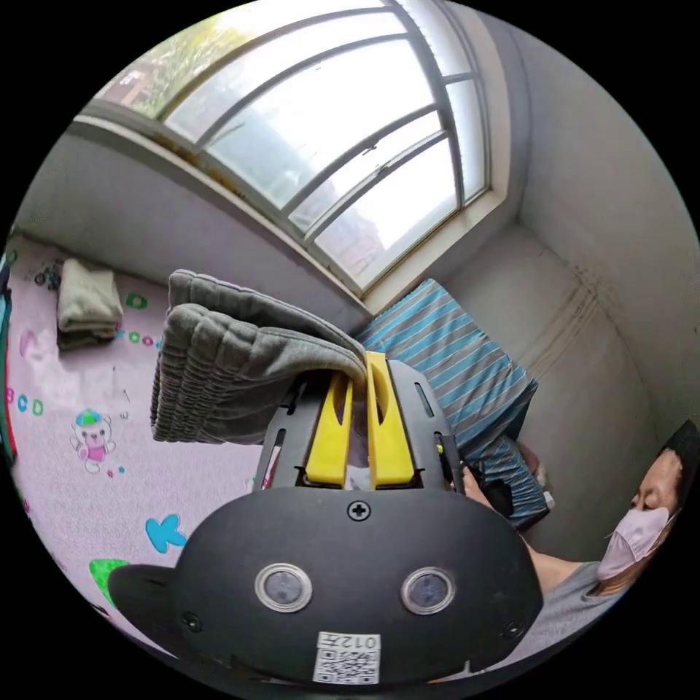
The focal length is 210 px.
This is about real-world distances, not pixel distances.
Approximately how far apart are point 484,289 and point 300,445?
2.730 meters

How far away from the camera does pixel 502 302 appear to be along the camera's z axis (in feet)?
6.610

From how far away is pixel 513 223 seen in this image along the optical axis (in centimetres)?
201.8

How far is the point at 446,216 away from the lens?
177.7cm

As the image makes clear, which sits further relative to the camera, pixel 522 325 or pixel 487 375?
pixel 522 325

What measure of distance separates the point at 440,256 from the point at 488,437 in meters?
1.731

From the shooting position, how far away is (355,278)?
6.335 ft

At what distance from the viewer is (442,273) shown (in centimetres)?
210.4

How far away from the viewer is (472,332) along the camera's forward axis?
152.3 cm

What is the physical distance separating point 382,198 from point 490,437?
2.054m

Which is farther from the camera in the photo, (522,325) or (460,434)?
(522,325)

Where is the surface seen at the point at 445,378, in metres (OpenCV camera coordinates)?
(0.717, 0.178, 1.514)

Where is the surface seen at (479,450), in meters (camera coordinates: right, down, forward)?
(1.015, 0.765, 1.374)

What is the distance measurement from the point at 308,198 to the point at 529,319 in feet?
8.339

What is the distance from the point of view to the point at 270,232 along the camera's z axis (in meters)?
0.855

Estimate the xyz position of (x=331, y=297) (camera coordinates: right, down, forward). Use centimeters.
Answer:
(-16.5, -43.0, 148.5)

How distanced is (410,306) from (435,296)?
24.4 centimetres

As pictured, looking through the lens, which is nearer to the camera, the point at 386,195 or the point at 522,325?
the point at 386,195

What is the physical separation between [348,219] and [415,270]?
876mm

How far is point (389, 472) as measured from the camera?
0.063m

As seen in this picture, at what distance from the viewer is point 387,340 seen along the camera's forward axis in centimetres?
180.4
